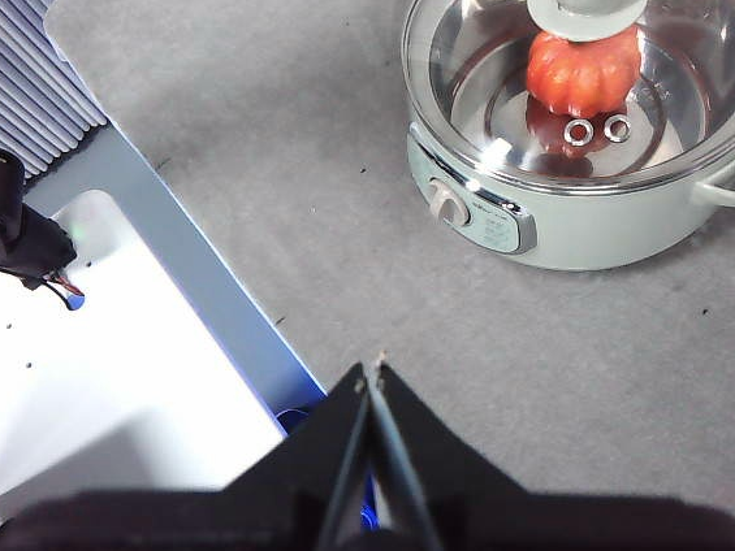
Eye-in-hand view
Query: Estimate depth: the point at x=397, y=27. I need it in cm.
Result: The depth is 60.0 cm.
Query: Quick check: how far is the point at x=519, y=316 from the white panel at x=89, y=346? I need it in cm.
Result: Straight line: 38.4 cm.
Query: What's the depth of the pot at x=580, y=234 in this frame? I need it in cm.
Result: 38.3 cm or so.
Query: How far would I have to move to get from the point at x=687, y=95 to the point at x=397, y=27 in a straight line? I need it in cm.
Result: My estimate is 28.7 cm.
